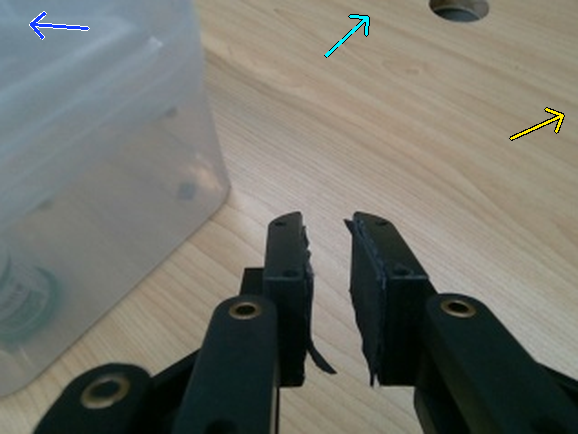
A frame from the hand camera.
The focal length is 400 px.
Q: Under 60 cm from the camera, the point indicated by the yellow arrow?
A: yes
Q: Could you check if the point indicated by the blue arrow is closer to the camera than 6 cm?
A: no
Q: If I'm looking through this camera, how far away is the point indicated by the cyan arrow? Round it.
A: 33 cm or so.
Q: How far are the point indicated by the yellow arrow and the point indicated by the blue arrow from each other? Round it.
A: Somewhere around 30 cm.
